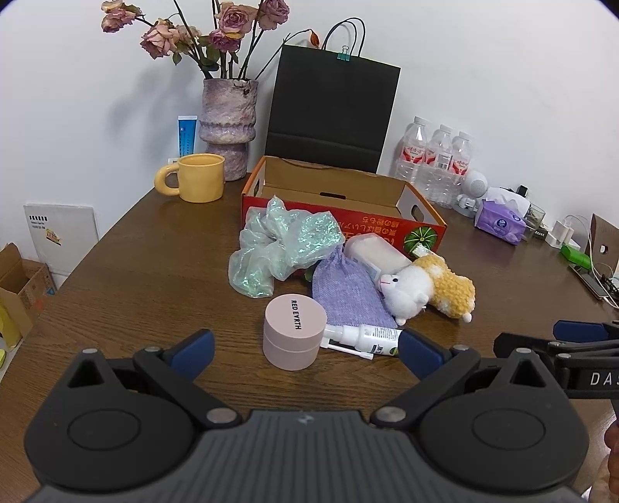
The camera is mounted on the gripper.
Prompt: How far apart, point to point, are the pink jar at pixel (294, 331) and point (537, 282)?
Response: I get 57.7 cm.

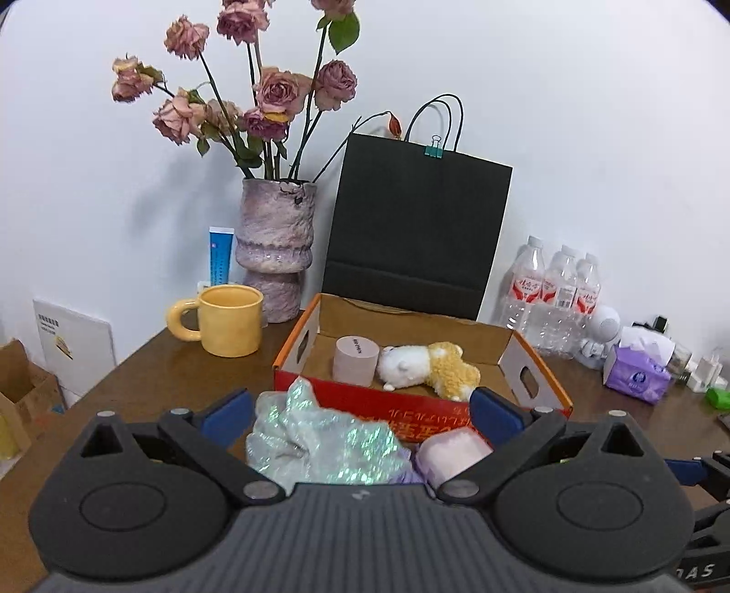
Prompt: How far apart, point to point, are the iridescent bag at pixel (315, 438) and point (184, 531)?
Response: I get 19.4 cm.

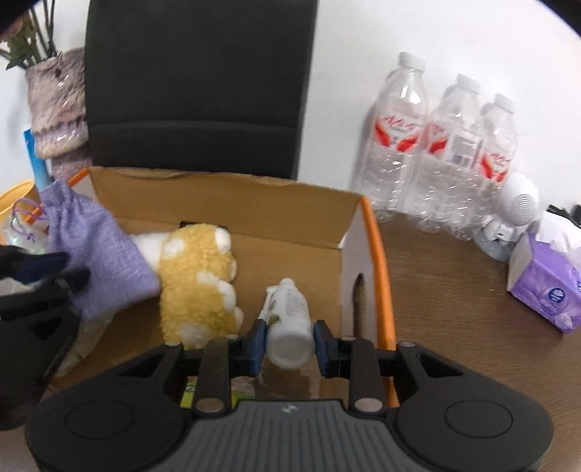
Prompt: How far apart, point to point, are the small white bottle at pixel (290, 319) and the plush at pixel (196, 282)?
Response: I get 7.2 cm.

